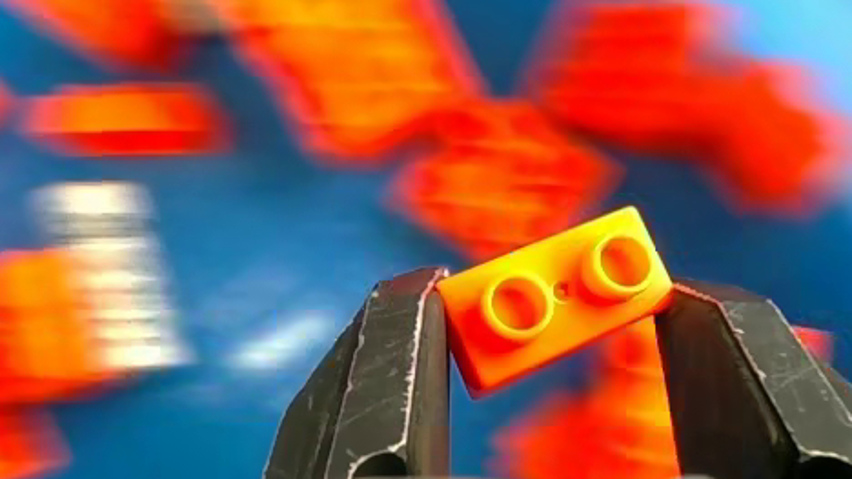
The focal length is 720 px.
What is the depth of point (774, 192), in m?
0.157
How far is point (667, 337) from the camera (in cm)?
10.3
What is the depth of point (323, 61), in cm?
16.7
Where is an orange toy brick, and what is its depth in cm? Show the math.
Location: (556, 297)
Edges: (455, 340), (655, 251)
Apparent size = sqrt((655 - 455)^2 + (340 - 251)^2) = 219 px
Physical size: about 3.0 cm
Distance from the camera = focal length * physical size / apparent size = 720 * 3.0 / 219 = 9.9 cm
